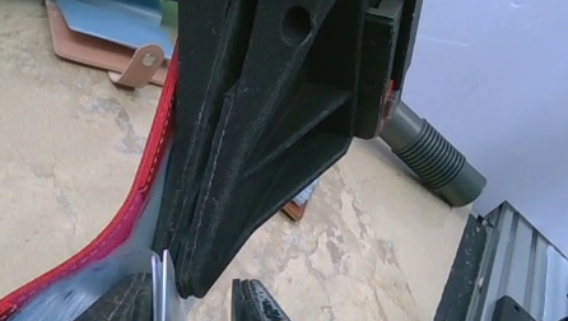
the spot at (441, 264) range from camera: 51.3 cm
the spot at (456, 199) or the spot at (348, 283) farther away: the spot at (456, 199)
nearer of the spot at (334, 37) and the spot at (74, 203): the spot at (334, 37)
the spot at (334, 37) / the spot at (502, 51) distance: 53.2 cm
